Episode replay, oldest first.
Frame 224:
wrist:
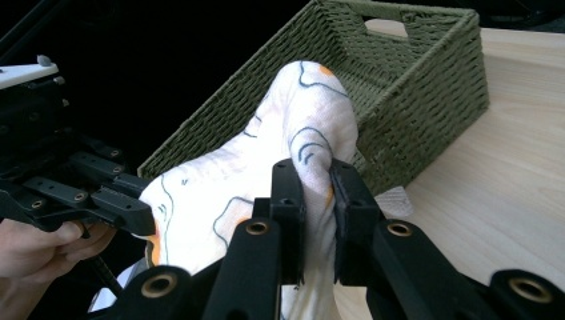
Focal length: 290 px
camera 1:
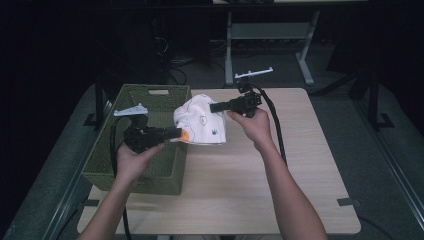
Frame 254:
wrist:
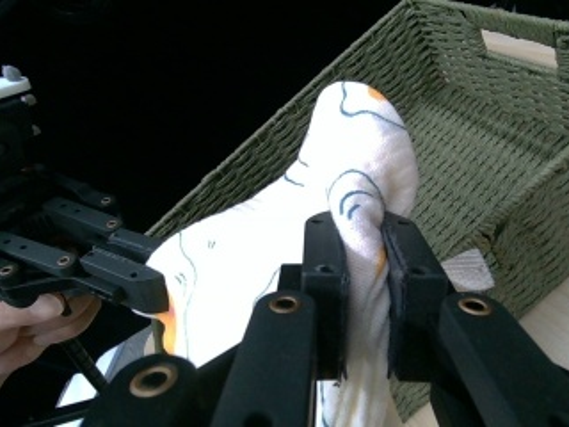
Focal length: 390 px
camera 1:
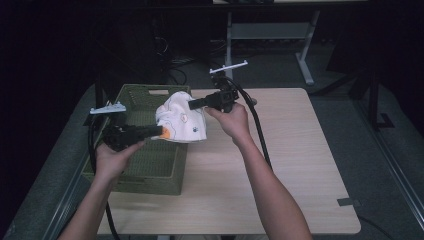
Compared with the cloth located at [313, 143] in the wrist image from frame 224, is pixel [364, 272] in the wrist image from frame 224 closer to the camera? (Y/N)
Y.
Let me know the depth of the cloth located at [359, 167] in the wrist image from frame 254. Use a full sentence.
The depth at the cloth located at [359, 167] in the wrist image from frame 254 is 11.6 cm.
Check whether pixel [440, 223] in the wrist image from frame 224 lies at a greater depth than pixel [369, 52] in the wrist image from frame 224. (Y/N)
N.
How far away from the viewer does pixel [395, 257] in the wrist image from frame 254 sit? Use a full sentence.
The estimated depth of pixel [395, 257] in the wrist image from frame 254 from the camera is 8.2 cm.
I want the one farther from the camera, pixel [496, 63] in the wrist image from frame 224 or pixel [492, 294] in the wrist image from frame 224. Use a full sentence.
From the camera's viewpoint, the farther of pixel [496, 63] in the wrist image from frame 224 and pixel [492, 294] in the wrist image from frame 224 is pixel [496, 63] in the wrist image from frame 224.
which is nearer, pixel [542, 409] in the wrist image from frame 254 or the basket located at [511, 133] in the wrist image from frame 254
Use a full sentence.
From the camera's viewpoint, the closer of pixel [542, 409] in the wrist image from frame 254 and the basket located at [511, 133] in the wrist image from frame 254 is pixel [542, 409] in the wrist image from frame 254.
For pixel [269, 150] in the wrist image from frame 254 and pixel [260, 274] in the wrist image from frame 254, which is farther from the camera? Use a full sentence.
Of pixel [269, 150] in the wrist image from frame 254 and pixel [260, 274] in the wrist image from frame 254, the one farther from the camera is pixel [269, 150] in the wrist image from frame 254.
